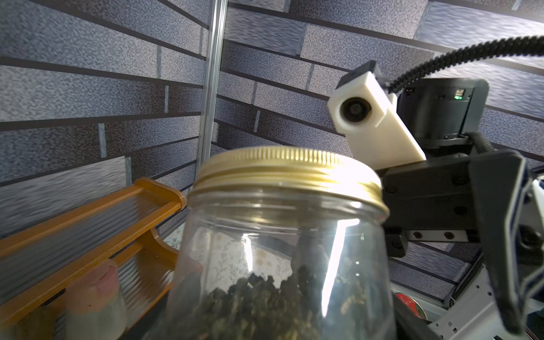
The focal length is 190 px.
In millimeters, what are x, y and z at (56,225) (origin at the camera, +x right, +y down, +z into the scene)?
(-295, 71, 257)

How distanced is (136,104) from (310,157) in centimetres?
55.0

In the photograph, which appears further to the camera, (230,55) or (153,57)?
(230,55)

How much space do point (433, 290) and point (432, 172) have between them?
843 millimetres

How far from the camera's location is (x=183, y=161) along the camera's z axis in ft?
2.27

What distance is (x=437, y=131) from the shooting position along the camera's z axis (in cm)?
18.4

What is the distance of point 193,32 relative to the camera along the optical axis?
55.7 centimetres

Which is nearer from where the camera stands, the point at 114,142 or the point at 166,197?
the point at 166,197

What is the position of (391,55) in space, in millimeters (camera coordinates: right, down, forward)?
(318, -290, 520)

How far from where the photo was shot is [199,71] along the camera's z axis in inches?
24.78

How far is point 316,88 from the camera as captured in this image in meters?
0.59

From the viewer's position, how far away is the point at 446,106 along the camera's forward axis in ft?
0.58

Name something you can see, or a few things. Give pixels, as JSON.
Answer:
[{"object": "gold screw lid", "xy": [288, 173]}]

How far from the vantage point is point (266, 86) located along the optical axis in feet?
2.08

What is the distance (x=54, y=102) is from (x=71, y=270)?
279 mm

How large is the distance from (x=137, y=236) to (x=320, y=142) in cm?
53.1

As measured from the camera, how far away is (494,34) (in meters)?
0.46

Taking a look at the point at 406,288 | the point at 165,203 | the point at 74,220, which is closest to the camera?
the point at 74,220
